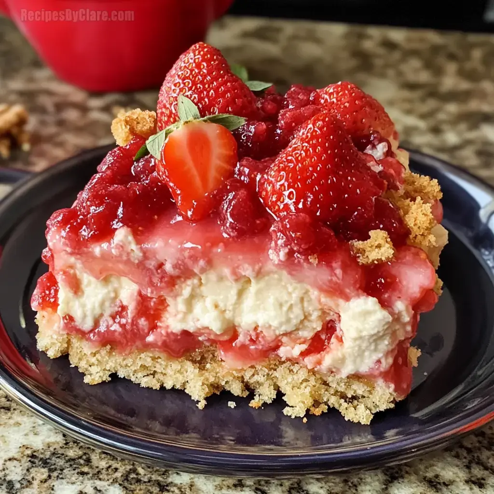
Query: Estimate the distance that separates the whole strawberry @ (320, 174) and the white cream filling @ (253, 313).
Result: approx 0.041 metres
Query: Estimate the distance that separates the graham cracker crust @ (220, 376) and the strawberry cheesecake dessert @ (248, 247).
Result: approx 0.040 metres
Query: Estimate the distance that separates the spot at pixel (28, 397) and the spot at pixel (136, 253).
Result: approx 0.046 metres
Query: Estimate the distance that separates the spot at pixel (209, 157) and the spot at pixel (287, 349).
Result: approx 0.056 metres
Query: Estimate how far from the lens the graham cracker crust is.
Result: That's 0.278 metres.
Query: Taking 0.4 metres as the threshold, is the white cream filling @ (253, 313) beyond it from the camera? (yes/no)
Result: no
